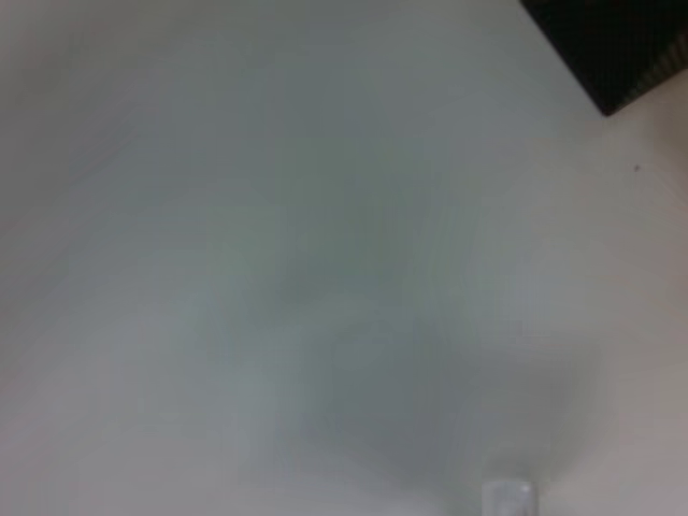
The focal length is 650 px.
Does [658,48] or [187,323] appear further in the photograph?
[187,323]

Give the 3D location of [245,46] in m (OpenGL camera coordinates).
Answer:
(-0.037, 0.074, -0.229)

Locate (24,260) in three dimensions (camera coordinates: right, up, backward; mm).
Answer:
(-111, 0, -224)

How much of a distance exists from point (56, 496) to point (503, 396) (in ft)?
0.479

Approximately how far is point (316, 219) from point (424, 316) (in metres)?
0.048

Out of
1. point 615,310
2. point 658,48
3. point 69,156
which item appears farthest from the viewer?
point 69,156

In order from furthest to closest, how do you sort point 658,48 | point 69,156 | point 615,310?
point 69,156 > point 615,310 > point 658,48

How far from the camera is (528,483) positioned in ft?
0.652

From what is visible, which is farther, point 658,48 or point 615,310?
point 615,310

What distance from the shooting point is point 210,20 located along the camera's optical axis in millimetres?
231

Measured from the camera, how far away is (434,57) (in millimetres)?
222

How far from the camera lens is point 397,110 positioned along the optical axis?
0.221 m

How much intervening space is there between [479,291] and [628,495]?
7.4 centimetres

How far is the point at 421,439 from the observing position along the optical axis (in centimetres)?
20.4

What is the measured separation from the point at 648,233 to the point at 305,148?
11.4 cm

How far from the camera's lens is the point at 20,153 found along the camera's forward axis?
230mm

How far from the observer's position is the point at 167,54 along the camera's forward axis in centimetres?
23.1

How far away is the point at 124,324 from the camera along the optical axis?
0.714 feet

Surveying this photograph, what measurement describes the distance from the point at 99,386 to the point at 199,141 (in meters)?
0.088

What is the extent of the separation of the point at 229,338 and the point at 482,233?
0.089 metres

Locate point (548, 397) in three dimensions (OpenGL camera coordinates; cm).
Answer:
(6.1, -4.3, -20.3)

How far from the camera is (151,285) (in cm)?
21.9
